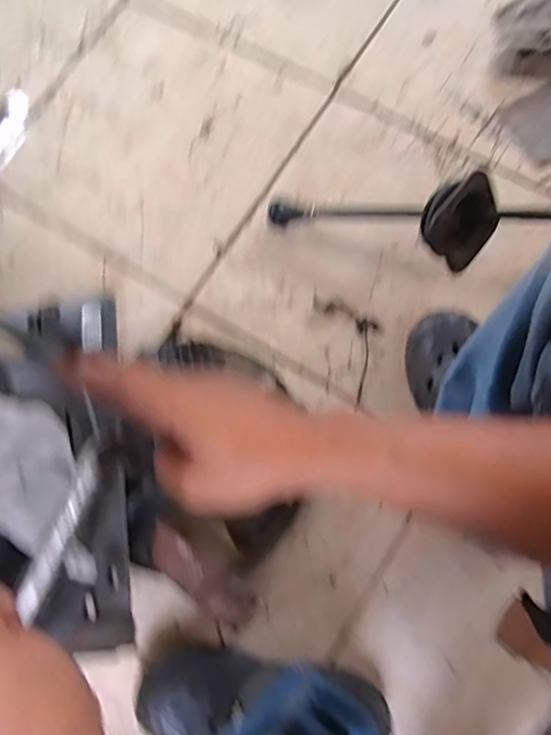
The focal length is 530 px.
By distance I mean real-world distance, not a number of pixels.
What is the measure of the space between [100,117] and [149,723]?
81.7cm

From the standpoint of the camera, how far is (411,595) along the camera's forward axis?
633mm

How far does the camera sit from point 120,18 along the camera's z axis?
826 mm

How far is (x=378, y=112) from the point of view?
776 mm

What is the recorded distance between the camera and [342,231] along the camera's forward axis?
28.74 inches

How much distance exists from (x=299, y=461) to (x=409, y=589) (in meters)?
0.427

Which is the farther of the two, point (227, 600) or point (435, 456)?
point (227, 600)

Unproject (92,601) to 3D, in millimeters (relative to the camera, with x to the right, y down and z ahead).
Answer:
(-204, 261, 590)

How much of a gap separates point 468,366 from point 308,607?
0.345 m

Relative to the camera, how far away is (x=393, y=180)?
753 mm

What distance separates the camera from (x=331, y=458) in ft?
0.957

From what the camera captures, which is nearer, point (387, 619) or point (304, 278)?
point (387, 619)

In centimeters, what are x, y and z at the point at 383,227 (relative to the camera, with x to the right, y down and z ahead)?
(14.7, -19.0, 72.1)

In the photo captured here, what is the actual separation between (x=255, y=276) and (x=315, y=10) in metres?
0.459

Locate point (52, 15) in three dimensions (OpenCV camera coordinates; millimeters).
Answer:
(-348, -550, 825)

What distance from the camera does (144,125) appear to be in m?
0.801

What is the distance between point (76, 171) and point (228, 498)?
67.4 cm

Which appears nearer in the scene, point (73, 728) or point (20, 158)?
point (73, 728)

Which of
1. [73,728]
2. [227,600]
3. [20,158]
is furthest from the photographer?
[20,158]

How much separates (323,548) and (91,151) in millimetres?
658

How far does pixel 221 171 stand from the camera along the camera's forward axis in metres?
0.769

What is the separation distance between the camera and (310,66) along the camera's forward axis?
2.676ft

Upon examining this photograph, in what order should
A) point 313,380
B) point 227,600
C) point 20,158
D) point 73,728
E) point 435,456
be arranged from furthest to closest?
point 20,158 > point 313,380 > point 227,600 > point 435,456 > point 73,728
